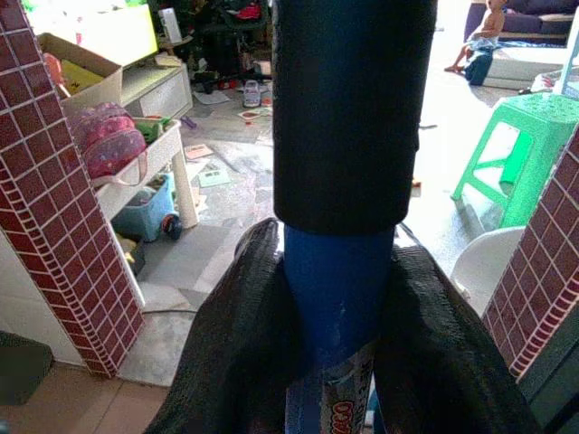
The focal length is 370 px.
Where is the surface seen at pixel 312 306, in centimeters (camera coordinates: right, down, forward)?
(0.4, 1.6, 6.5)

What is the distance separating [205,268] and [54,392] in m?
0.475

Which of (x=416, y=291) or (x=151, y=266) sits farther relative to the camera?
(x=151, y=266)

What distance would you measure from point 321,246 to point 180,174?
1.200m

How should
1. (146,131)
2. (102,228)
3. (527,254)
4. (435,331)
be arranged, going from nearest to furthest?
(435,331)
(527,254)
(102,228)
(146,131)

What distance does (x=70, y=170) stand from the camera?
682 millimetres

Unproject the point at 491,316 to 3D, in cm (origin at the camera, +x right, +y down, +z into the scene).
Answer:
(40.3, 20.7, 73.7)

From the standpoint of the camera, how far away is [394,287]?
0.220 ft

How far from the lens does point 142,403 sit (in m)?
0.830

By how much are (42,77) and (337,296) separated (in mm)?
729

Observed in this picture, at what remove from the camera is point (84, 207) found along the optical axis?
731 millimetres

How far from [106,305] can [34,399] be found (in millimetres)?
274

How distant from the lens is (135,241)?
1128 millimetres

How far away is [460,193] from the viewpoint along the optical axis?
139.3 cm

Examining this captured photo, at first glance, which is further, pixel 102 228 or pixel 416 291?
pixel 102 228

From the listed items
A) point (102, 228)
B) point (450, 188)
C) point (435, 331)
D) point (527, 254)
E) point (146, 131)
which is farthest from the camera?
point (450, 188)

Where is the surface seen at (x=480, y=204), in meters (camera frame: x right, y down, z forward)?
(0.716, -0.033, 1.384)

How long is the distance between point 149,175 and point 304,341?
1.027 m

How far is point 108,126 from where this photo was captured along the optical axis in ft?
2.928

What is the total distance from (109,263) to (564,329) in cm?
86.3

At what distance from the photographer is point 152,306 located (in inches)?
40.67

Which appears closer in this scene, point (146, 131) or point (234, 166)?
point (146, 131)

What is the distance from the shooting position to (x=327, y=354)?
7.1 centimetres
